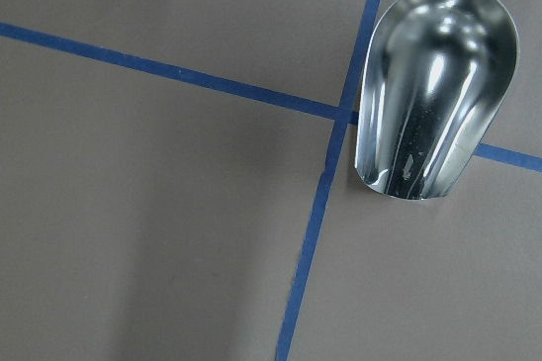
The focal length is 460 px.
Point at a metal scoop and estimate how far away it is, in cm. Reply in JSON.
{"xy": [435, 100], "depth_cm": 30.6}
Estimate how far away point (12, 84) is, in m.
0.340
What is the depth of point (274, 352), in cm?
33.4
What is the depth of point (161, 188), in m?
0.337
